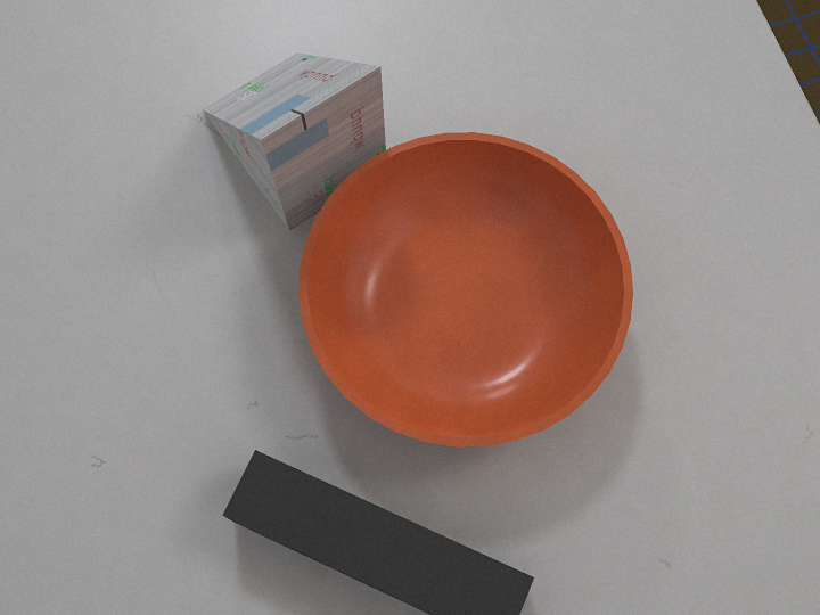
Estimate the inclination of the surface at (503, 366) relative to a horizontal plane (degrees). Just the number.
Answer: 1
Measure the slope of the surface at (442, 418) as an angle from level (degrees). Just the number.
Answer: 47
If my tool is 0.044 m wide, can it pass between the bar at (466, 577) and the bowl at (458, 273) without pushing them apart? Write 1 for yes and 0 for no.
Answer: 0
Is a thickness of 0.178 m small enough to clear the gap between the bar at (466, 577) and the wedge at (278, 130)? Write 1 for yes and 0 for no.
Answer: 0
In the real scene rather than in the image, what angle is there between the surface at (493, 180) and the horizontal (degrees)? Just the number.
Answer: 48
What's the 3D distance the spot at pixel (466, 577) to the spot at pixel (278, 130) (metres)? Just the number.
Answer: 0.148
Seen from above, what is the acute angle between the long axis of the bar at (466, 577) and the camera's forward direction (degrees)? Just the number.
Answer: 65
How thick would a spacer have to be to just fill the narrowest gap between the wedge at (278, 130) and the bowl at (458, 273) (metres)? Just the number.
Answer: 0.006
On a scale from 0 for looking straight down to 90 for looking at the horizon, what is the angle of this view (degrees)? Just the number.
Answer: 18
